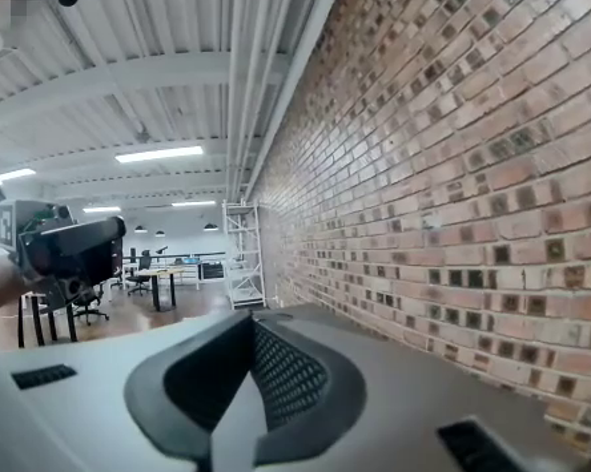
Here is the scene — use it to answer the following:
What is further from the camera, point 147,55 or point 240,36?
point 147,55

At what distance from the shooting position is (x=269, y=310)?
1217mm

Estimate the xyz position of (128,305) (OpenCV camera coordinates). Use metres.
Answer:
(-3.495, 1.651, 3.346)

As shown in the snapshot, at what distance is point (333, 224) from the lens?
122.7 cm

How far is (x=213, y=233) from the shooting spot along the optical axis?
4.74m

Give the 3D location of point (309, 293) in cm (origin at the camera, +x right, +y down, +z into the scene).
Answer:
(12.1, 47.0, 166.8)

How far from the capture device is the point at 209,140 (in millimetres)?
2906

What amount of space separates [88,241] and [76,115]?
334.0cm

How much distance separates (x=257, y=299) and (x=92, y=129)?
4.06m

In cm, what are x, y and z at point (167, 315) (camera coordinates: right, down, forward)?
(-222.6, 152.5, 306.2)

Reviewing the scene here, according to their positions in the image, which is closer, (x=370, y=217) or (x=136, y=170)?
(x=370, y=217)

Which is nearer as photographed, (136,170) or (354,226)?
(354,226)

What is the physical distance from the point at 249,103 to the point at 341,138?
1239 mm

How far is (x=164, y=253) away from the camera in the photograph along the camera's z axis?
4306mm

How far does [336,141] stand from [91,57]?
2.32m

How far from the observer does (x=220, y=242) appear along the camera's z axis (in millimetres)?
4820

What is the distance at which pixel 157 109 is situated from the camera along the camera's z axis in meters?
1.86

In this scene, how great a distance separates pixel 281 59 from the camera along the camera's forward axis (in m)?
1.51

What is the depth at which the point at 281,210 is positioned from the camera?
7.407ft

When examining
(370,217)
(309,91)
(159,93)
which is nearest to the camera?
(370,217)

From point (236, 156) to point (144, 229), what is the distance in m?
3.17

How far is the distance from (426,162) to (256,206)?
333.2 cm

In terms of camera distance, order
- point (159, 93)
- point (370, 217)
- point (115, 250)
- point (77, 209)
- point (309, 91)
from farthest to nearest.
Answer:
point (77, 209) > point (159, 93) > point (309, 91) > point (370, 217) > point (115, 250)
